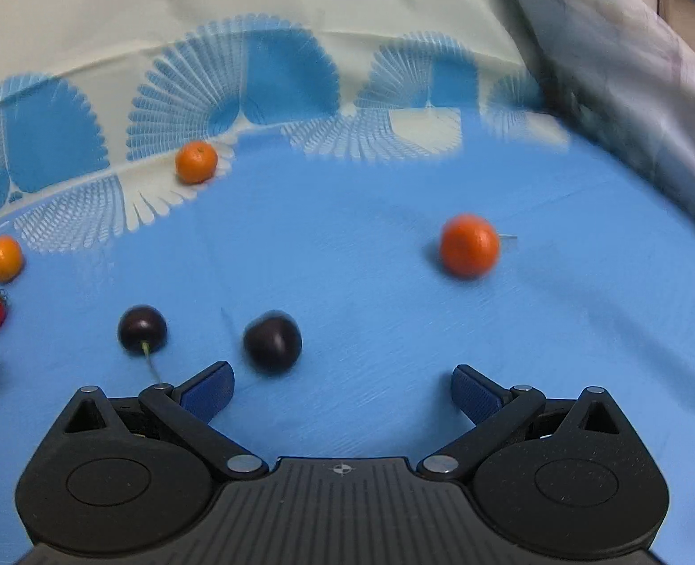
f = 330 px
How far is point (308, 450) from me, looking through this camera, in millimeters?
Approx. 115 mm
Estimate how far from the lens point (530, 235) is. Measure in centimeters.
Approx. 22.3 cm
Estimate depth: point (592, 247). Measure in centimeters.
Approx. 21.8 cm
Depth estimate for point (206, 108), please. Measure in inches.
Approx. 12.4 in
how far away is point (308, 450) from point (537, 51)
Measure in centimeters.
Approx. 79.6 cm
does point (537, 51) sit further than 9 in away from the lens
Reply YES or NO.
YES
